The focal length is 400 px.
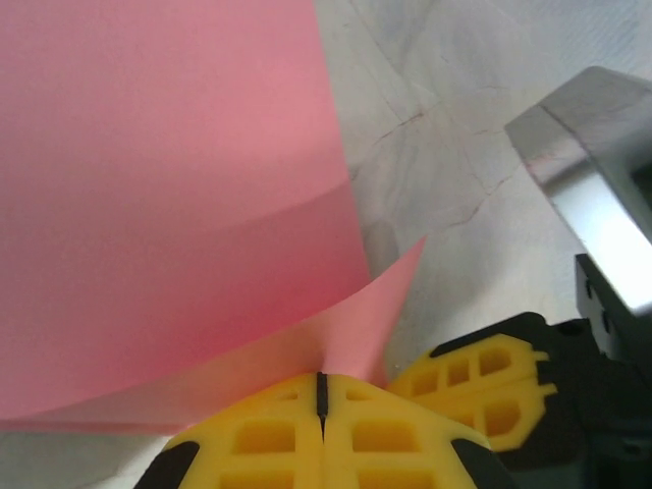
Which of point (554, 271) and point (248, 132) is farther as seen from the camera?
point (554, 271)

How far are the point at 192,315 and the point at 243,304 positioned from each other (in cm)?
1.3

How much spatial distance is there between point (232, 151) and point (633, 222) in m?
0.078

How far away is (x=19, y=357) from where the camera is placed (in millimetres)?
71

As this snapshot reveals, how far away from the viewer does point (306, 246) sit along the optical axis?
0.360 feet

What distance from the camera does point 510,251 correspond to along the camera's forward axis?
0.194 m

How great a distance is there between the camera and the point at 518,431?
9.5cm

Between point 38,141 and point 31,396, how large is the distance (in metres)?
0.046

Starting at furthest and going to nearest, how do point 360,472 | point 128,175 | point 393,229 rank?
point 393,229, point 128,175, point 360,472

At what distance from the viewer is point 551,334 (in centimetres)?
11.5

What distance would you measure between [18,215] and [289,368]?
66 millimetres

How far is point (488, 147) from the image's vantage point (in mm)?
165

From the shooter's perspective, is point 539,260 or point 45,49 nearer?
point 45,49

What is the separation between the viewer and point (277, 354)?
0.329ft

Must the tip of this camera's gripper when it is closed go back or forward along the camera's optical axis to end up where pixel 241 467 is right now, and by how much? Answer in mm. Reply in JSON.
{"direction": "back", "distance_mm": 36}

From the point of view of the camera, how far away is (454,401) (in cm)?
11.4

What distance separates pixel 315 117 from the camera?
0.345ft

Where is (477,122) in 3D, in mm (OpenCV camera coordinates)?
(62, -49, 157)

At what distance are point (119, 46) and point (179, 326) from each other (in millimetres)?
57

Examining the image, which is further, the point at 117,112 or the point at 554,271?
the point at 554,271

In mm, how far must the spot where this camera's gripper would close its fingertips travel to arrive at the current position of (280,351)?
16

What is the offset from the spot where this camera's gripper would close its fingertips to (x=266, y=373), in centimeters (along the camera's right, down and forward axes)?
(-1.4, -0.4, 0.6)

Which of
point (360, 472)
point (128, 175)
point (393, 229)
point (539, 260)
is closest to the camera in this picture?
point (360, 472)

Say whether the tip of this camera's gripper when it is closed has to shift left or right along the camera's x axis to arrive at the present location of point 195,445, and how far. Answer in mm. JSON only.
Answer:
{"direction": "left", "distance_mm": 20}

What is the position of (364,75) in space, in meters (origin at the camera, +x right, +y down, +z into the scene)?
(0.013, -0.049, 0.114)

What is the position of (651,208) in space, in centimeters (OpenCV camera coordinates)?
(5.1, -0.6, 6.1)

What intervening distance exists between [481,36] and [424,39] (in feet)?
0.121
